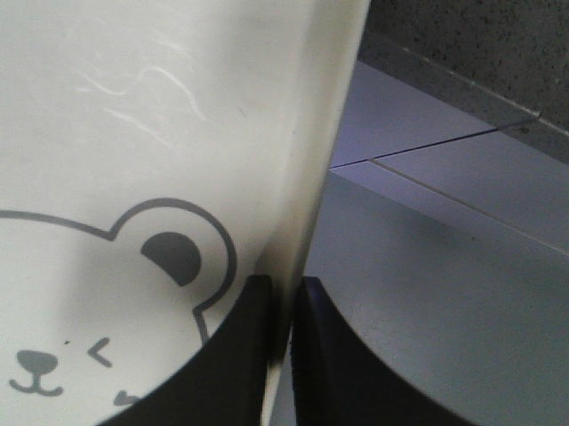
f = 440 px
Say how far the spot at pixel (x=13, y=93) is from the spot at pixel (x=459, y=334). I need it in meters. About 1.118m
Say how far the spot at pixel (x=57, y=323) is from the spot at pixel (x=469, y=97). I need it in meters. About 0.238m
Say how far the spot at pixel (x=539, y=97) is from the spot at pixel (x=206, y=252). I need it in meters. About 0.215m
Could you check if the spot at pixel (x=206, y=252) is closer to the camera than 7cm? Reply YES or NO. NO
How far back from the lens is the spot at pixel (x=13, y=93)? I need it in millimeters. About 110mm
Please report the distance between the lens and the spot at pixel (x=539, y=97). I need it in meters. About 0.249m
